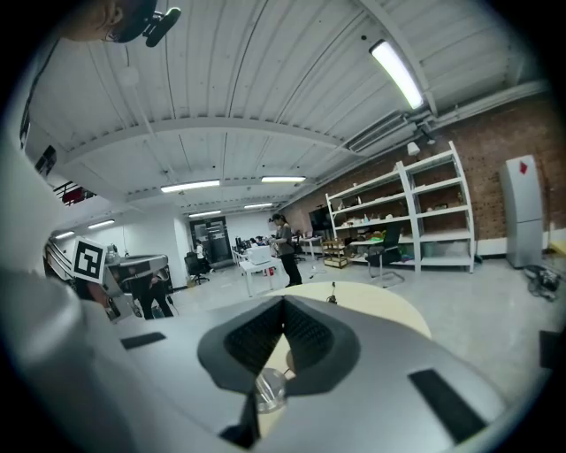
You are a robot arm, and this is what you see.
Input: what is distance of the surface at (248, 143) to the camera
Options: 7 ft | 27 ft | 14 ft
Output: 7 ft
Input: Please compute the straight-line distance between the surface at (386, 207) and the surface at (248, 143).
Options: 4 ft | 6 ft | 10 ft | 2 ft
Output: 10 ft
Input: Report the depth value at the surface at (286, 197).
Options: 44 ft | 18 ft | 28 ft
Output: 18 ft
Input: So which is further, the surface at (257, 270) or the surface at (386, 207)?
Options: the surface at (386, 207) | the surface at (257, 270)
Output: the surface at (386, 207)
